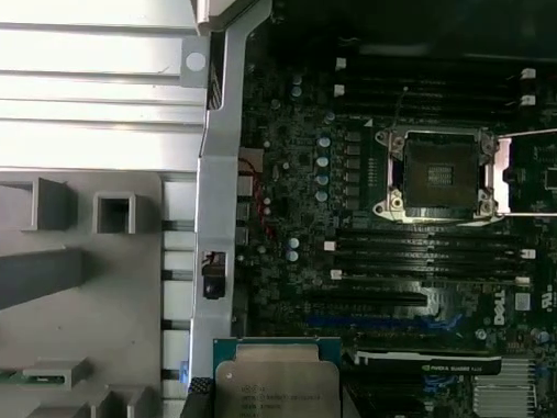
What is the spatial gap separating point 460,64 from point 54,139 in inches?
12.94

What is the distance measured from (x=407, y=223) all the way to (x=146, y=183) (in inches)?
8.08

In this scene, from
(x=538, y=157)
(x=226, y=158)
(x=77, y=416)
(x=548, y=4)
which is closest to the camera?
(x=226, y=158)

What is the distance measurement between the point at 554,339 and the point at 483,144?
6.30 inches

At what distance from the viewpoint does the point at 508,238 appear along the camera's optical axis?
336mm

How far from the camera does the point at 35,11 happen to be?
1.144 feet

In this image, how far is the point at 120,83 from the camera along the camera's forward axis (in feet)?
1.146

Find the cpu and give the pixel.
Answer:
[277,405]

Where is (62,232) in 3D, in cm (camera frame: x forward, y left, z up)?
(33.6, 17.1, -1.8)

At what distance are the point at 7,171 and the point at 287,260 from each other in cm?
23.4

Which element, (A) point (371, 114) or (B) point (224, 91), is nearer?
(B) point (224, 91)

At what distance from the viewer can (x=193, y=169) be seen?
0.349 m

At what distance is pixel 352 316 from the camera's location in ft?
1.084

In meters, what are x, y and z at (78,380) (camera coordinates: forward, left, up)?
(0.320, 0.152, -0.130)

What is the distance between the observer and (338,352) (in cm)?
15.2

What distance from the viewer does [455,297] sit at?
0.336 meters

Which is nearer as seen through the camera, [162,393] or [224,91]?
[224,91]

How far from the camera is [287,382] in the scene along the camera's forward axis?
14.1 centimetres
